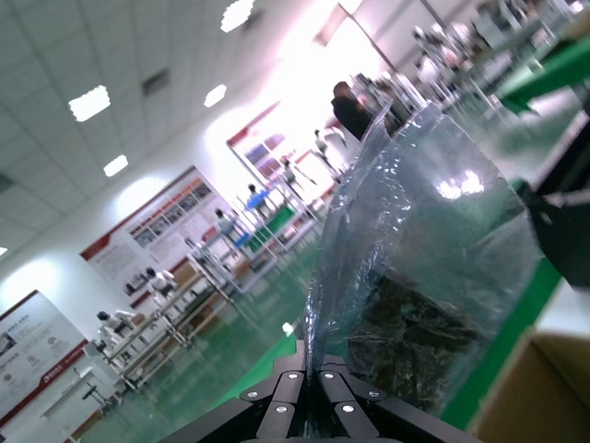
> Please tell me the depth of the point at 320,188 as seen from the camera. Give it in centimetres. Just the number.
847
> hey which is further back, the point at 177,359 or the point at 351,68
point at 351,68
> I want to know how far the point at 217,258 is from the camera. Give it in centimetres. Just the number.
730
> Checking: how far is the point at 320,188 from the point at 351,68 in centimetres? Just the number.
299
